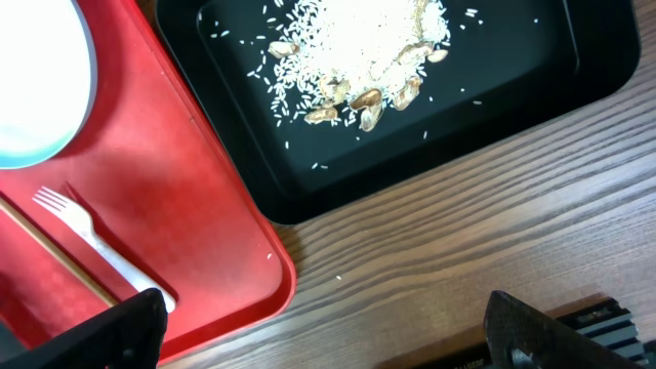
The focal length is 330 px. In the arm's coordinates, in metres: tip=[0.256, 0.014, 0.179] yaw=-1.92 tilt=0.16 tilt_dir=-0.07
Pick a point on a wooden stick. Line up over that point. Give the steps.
Wooden stick: pixel (46, 242)
Spot straight below the gripper: (336, 164)
Gap right in the image ≈ -0.278 m
Gap up in the image ≈ -0.081 m
Image right, in the arm's axes = (cos(yaw), sin(yaw)) = (cos(-1.92), sin(-1.92)) = (-0.342, -0.940)
Image up, in the arm's axes = (-sin(yaw), cos(yaw)) = (0.940, -0.342)
Move = gap right * image right + gap up * image up = -0.278 * (-0.342, -0.940) + (-0.081) * (0.940, -0.342) = (0.019, 0.289) m
Target = tip + move = (0.256, 0.014) + (0.019, 0.289) = (0.275, 0.303) m
Length of the move = sqrt(0.019^2 + 0.289^2) = 0.290 m
Lined up to begin with (within 0.02 m)? 0.290 >= 0.02, so no
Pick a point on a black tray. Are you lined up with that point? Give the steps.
Black tray: pixel (536, 62)
Spot straight below the gripper: (336, 164)
Gap right in the image ≈ 0.147 m
Gap up in the image ≈ 0.080 m
Image right, in the arm's axes = (cos(yaw), sin(yaw)) = (cos(-1.92), sin(-1.92)) = (-0.342, -0.940)
Image up, in the arm's axes = (-sin(yaw), cos(yaw)) = (0.940, -0.342)
Move = gap right * image right + gap up * image up = 0.147 * (-0.342, -0.940) + 0.080 * (0.940, -0.342) = (0.025, -0.166) m
Target = tip + move = (0.256, 0.014) + (0.025, -0.166) = (0.281, -0.152) m
Length of the move = sqrt(0.025^2 + (-0.166)^2) = 0.168 m
Lined up (within 0.02 m)? 0.168 >= 0.02, so no
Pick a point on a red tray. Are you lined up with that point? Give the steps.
Red tray: pixel (145, 168)
Spot straight below the gripper: (336, 164)
Gap right in the image ≈ -0.168 m
Gap up in the image ≈ -0.007 m
Image right, in the arm's axes = (cos(yaw), sin(yaw)) = (cos(-1.92), sin(-1.92)) = (-0.342, -0.940)
Image up, in the arm's axes = (-sin(yaw), cos(yaw)) = (0.940, -0.342)
Move = gap right * image right + gap up * image up = -0.168 * (-0.342, -0.940) + (-0.007) * (0.940, -0.342) = (0.051, 0.160) m
Target = tip + move = (0.256, 0.014) + (0.051, 0.160) = (0.307, 0.174) m
Length of the move = sqrt(0.051^2 + 0.160^2) = 0.168 m
Lined up (within 0.02 m)? 0.168 >= 0.02, so no
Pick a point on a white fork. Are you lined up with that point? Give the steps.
White fork: pixel (57, 204)
Spot straight below the gripper: (336, 164)
Gap right in the image ≈ -0.255 m
Gap up in the image ≈ -0.041 m
Image right, in the arm's axes = (cos(yaw), sin(yaw)) = (cos(-1.92), sin(-1.92)) = (-0.342, -0.940)
Image up, in the arm's axes = (-sin(yaw), cos(yaw)) = (0.940, -0.342)
Move = gap right * image right + gap up * image up = -0.255 * (-0.342, -0.940) + (-0.041) * (0.940, -0.342) = (0.049, 0.254) m
Target = tip + move = (0.256, 0.014) + (0.049, 0.254) = (0.305, 0.268) m
Length of the move = sqrt(0.049^2 + 0.254^2) = 0.259 m
Lined up (within 0.02 m)? 0.259 >= 0.02, so no
